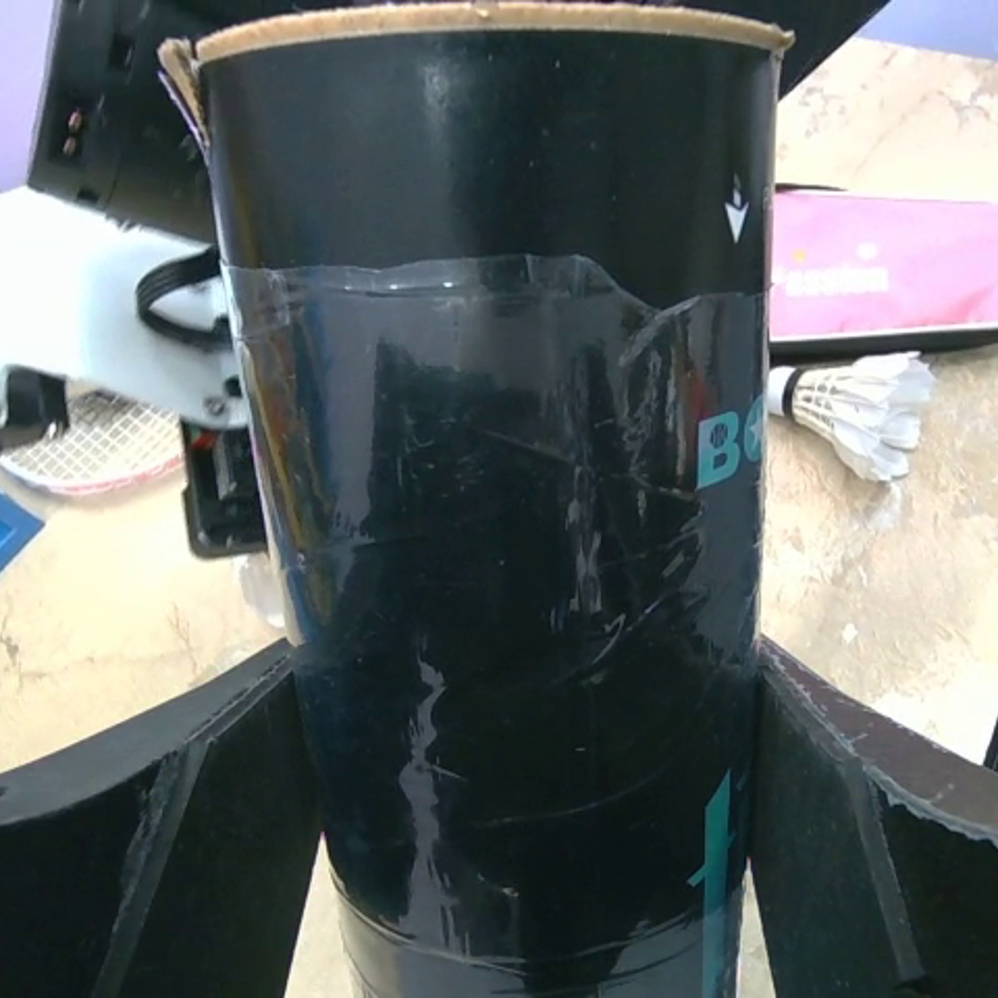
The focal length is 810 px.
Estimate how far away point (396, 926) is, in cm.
10.2
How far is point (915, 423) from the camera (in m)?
0.432
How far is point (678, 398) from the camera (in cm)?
8.5
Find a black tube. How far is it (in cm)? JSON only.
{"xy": [493, 238], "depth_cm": 7.4}
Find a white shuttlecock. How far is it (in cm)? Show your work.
Pixel: (863, 406)
Endpoints: (847, 367), (859, 475)
Span in the image = √((859 - 847)² + (475 - 367)²) = 109 px
Physical span ≈ 5.5 cm
Distance from the camera = focal length × physical span / span in the image = 810 × 5.5 / 109 = 40.9 cm
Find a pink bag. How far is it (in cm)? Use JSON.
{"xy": [876, 275], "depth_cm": 46.2}
